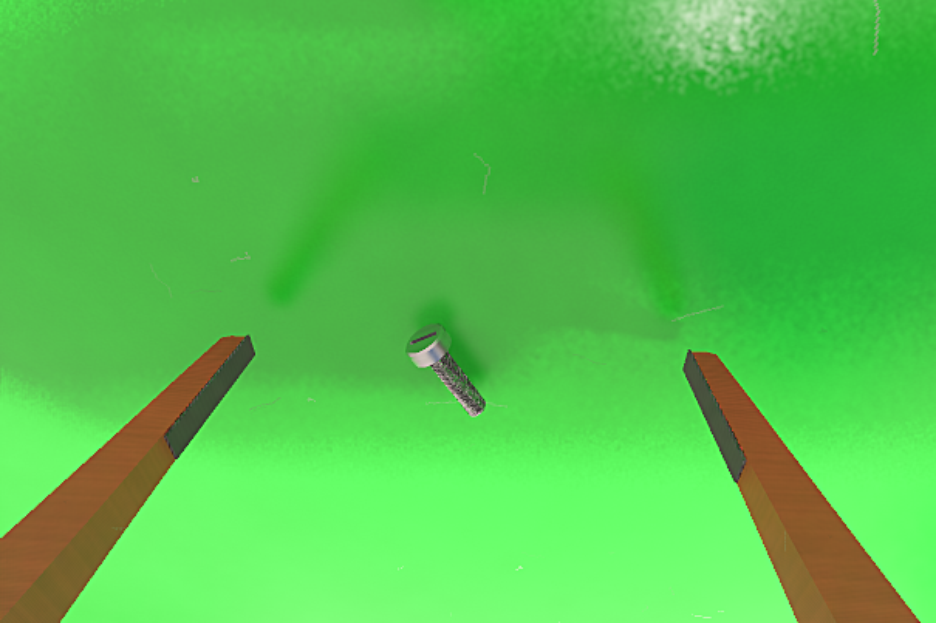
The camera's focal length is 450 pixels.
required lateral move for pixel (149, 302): Left
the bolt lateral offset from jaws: 0.7 cm left
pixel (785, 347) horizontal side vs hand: Right
